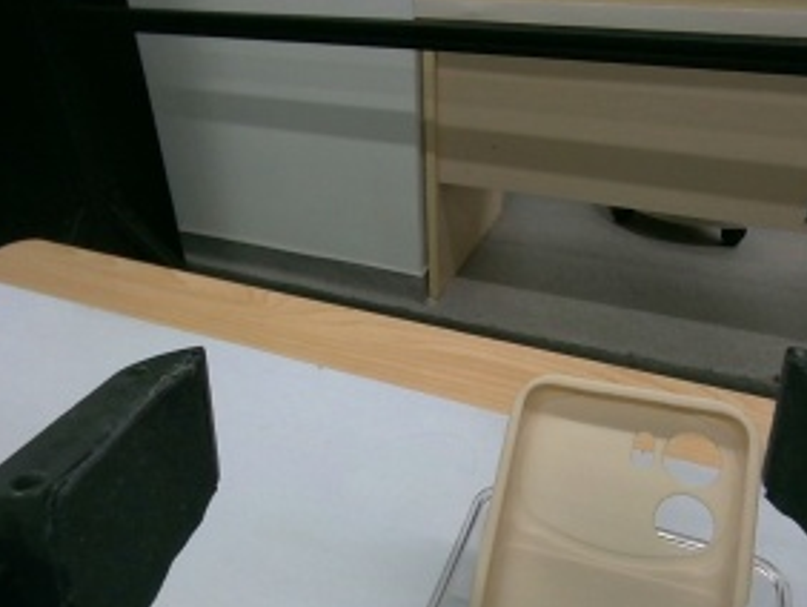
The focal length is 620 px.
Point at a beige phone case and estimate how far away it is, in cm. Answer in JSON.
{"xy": [608, 551], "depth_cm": 20.0}
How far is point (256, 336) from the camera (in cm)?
46.1
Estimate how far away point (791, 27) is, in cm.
99.5
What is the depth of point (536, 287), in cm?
169.0
